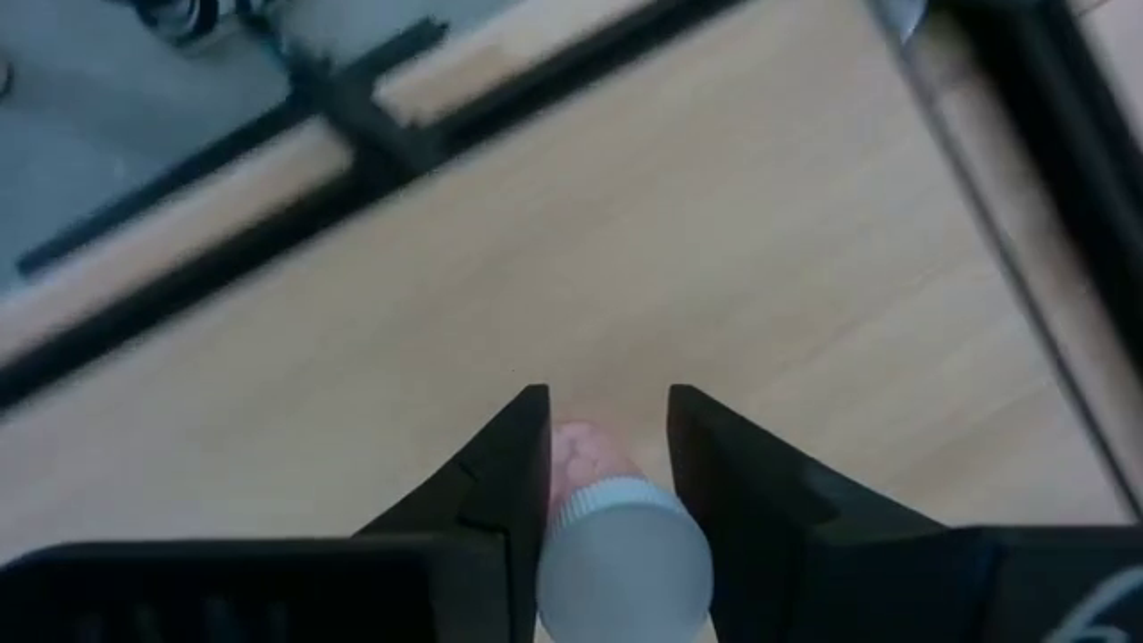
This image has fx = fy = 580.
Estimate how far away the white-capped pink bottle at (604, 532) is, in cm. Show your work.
Actual span ≈ 2.1 cm
Edges: (545, 532), (702, 532)
Apparent span = 702 − 545 = 157 px
Distance = focal length × actual span / apparent span = 580 × 2.1 / 157 = 7.8 cm
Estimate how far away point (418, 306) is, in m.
0.154
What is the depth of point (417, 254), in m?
0.153
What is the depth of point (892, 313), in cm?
15.8
